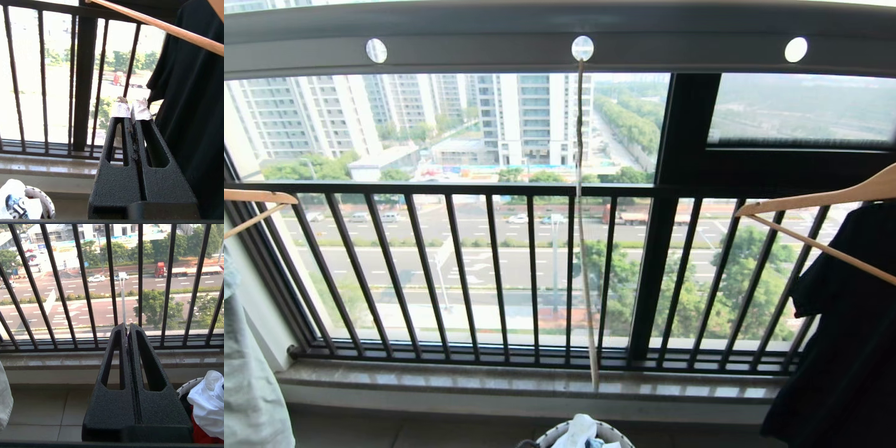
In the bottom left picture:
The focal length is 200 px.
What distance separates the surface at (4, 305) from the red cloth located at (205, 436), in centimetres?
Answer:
99.6
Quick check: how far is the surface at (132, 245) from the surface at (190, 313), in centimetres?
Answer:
42.8
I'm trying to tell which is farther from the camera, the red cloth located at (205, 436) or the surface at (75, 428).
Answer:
surface at (75, 428)
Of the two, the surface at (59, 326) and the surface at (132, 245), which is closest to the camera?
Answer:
surface at (132, 245)
